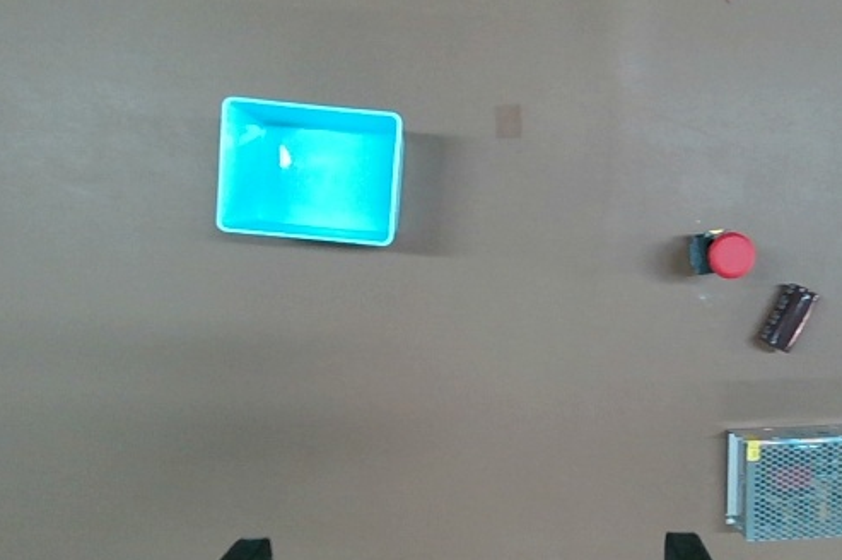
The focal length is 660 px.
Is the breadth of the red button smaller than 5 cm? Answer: Yes
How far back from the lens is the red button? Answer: I'd say 54.7 cm.
